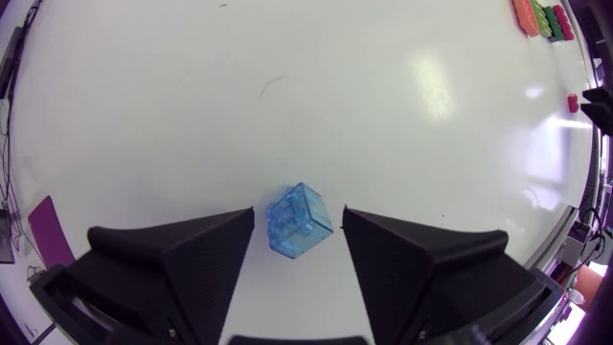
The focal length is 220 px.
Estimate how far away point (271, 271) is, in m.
0.149
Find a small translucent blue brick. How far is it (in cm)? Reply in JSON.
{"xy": [299, 222], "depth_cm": 12.1}
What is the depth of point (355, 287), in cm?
15.1
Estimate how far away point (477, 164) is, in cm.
14.1
